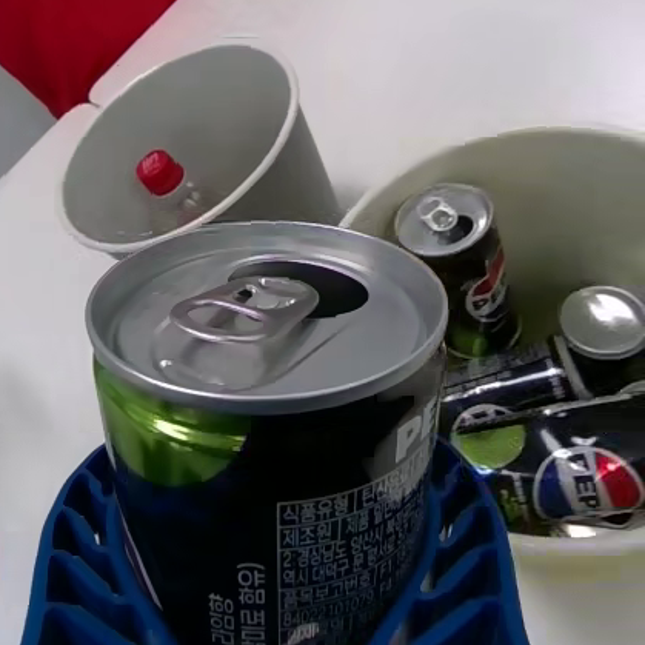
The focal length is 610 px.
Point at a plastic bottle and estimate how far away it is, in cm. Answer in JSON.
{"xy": [165, 179], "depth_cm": 47.3}
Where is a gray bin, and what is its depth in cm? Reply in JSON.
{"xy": [237, 120], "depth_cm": 55.3}
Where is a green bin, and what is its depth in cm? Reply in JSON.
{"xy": [554, 182], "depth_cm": 33.6}
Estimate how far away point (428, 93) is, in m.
0.688
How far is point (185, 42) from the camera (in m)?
0.997
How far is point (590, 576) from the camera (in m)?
0.380
